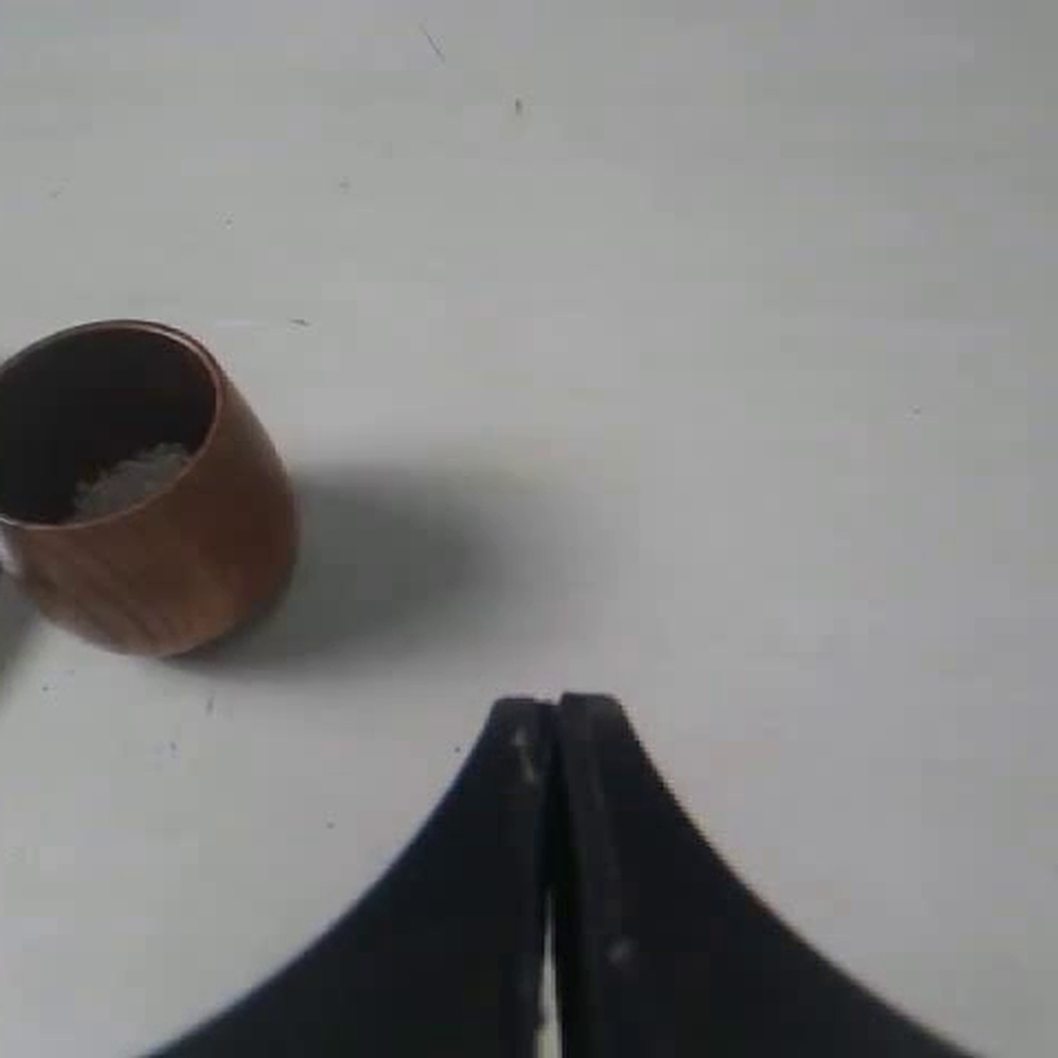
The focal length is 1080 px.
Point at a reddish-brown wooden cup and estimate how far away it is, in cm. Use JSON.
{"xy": [164, 574], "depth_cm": 27.3}
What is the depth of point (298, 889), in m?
0.28
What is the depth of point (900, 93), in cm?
45.9
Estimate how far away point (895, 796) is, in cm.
29.3
